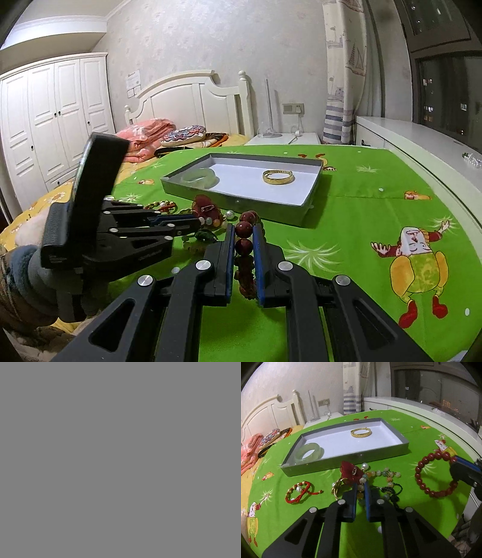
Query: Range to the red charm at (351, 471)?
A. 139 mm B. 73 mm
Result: A
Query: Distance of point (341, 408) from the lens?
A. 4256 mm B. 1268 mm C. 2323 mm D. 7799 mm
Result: B
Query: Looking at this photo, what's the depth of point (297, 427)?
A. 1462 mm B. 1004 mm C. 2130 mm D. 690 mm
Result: B
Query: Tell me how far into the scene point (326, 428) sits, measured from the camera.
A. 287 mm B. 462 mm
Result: A
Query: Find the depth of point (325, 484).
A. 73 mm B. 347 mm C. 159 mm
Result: C
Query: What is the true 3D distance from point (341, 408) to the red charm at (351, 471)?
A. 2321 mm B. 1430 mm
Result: B
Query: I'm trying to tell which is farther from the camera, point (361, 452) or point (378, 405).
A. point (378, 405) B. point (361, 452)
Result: A
